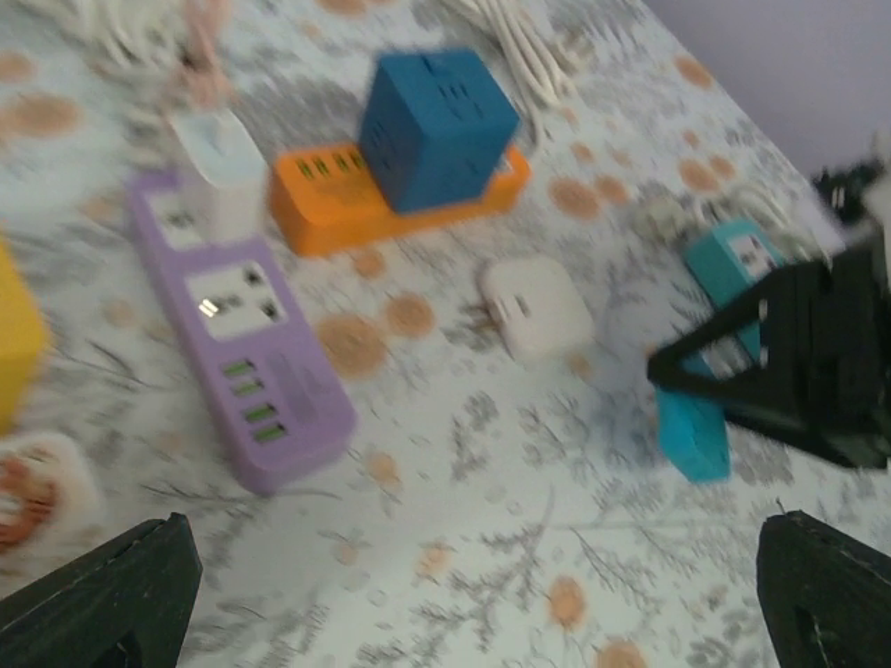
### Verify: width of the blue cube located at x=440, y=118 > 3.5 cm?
Yep

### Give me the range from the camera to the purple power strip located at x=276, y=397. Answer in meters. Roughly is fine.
Approximately 0.25 m

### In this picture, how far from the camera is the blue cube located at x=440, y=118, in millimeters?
Approximately 285 mm

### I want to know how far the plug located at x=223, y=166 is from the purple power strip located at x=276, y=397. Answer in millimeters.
Approximately 98 mm

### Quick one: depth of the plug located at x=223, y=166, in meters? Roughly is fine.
Approximately 0.25 m

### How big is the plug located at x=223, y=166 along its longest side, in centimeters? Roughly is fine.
Approximately 6 cm

